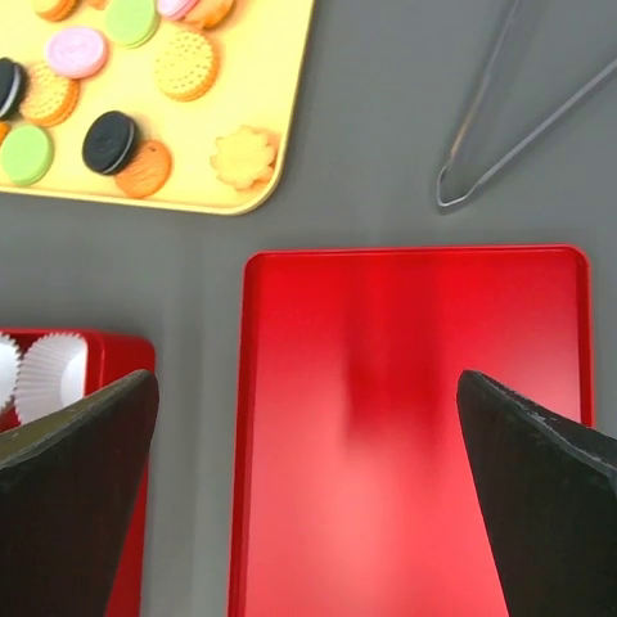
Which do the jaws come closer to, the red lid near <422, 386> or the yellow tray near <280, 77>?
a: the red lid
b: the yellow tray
a
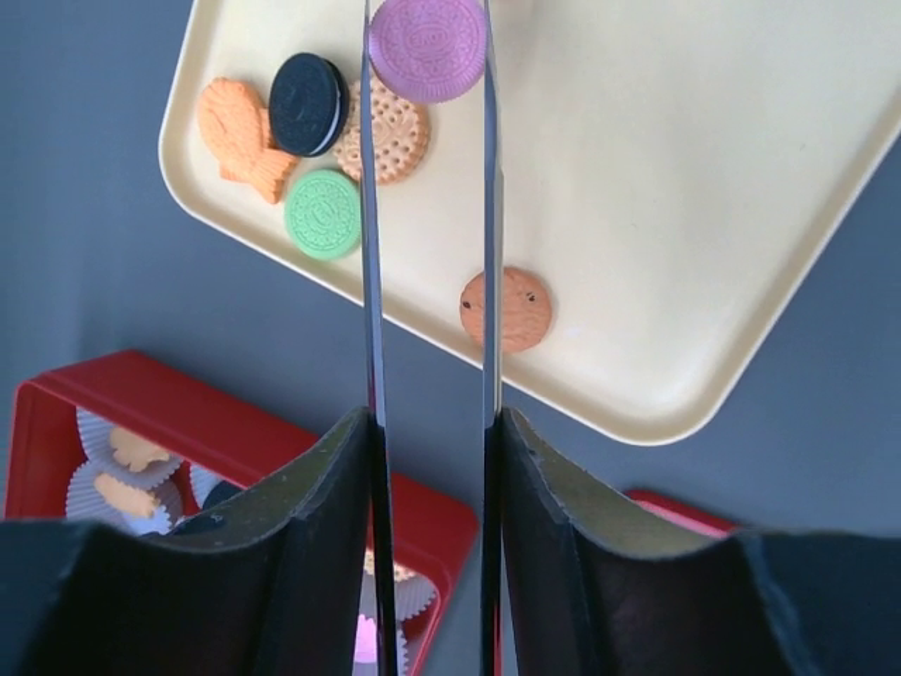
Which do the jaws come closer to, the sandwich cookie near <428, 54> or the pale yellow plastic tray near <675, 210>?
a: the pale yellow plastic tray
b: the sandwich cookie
b
